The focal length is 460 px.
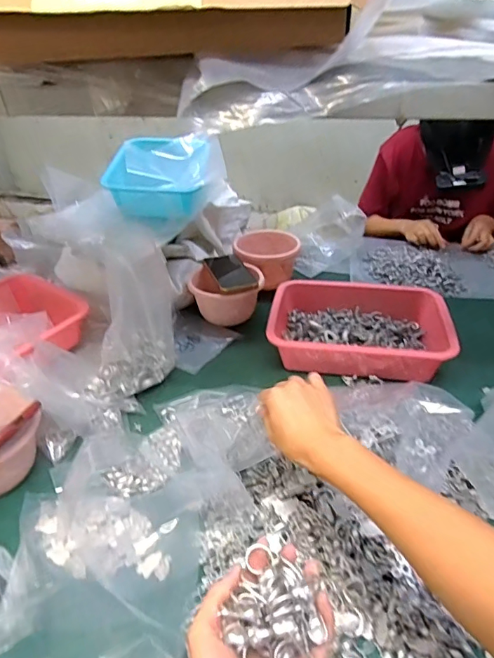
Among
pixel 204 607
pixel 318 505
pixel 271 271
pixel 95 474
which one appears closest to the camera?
pixel 204 607

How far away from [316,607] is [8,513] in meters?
0.419

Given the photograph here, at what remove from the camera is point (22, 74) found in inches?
18.29

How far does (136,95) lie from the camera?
18.08 inches

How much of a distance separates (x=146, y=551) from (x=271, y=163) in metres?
1.991

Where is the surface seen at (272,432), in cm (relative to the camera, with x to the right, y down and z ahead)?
(2.5, 10.2, 45.7)

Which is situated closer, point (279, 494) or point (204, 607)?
point (204, 607)

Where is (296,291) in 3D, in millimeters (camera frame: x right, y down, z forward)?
(98, -75, 920)

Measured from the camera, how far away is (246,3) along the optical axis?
36.7 cm

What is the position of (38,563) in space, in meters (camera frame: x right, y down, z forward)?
(-0.230, 0.259, 0.511)

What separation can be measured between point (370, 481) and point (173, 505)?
0.923ft

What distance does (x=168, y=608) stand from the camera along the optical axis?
0.454 metres

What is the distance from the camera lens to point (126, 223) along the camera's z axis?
2.887ft

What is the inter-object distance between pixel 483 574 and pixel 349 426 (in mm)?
307

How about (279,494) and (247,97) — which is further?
(279,494)

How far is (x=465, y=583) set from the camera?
307 mm

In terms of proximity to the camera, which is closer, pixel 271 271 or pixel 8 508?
pixel 8 508

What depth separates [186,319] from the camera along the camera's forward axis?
0.952 m

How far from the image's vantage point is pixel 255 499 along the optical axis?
1.857 ft

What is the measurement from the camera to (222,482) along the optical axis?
581mm

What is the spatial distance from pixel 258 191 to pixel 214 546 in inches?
78.87

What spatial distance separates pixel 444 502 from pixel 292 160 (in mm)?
2072

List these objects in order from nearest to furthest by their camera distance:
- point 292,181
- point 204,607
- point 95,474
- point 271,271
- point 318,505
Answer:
point 204,607
point 318,505
point 95,474
point 271,271
point 292,181
